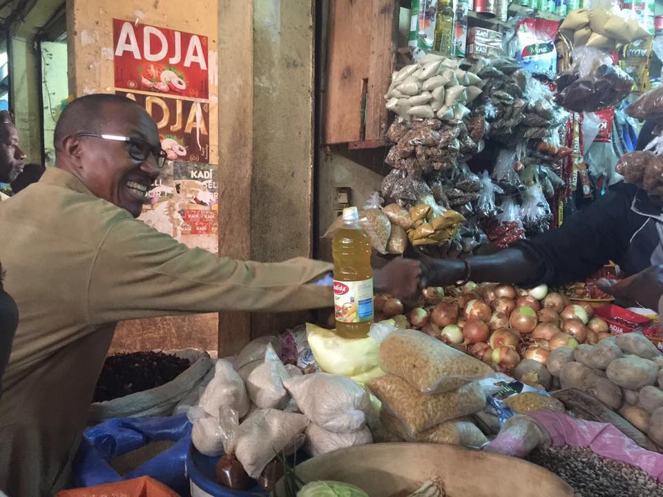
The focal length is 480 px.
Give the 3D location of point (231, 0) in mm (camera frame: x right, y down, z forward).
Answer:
(-631, -1560, 2990)

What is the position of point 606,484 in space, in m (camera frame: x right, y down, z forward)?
(0.89, 0.77, 1.54)

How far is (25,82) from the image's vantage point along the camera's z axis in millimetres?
4484

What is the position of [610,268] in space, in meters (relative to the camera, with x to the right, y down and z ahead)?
(1.85, 0.13, 3.15)

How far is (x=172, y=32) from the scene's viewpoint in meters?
3.09

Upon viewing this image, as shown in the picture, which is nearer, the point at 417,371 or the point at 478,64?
the point at 417,371

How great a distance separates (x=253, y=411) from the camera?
5.15ft

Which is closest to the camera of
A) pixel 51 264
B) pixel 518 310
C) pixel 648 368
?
pixel 51 264

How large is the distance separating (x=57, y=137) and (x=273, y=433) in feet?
4.59

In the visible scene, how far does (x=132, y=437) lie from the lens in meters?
2.06

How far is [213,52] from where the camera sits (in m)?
3.18

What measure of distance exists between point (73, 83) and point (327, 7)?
1735 mm

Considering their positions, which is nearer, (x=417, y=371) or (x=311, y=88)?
(x=417, y=371)

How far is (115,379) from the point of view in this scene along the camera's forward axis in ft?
8.71

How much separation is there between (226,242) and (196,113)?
89cm

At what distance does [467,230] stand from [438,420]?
1901 millimetres

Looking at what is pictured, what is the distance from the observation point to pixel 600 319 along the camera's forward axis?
2920mm

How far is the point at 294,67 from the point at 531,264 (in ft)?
6.71

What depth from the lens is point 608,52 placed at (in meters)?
3.70

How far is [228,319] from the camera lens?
307 cm

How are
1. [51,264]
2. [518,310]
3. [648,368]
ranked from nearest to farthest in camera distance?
[51,264], [648,368], [518,310]

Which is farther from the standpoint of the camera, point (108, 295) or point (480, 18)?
point (480, 18)

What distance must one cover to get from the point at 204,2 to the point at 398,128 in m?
1.58
